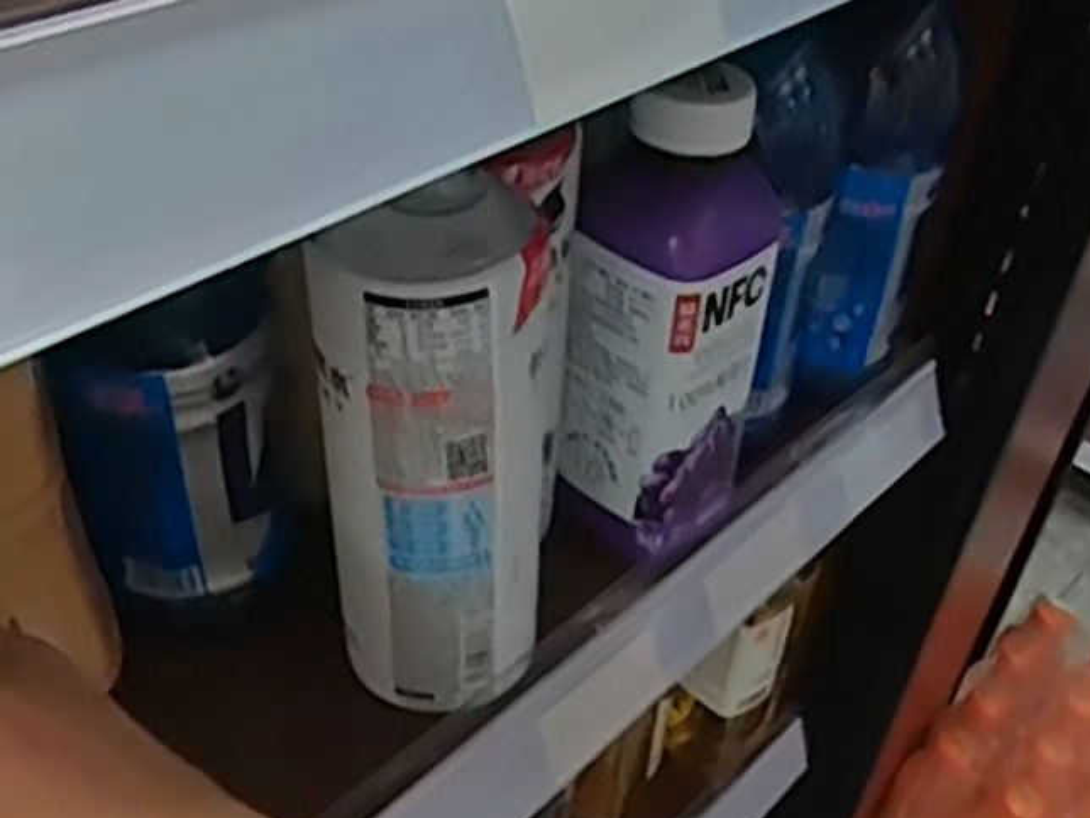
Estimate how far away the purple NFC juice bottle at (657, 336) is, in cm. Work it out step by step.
Edges: (717, 63), (647, 554)
True size ≈ 18.0 cm
Apparent size = √((717 − 647)² + (554 − 63)²) = 496 px
Focal length ≈ 1230 px
Distance = focal length × true size / apparent size = 1230 × 18.0 / 496 = 44.6 cm
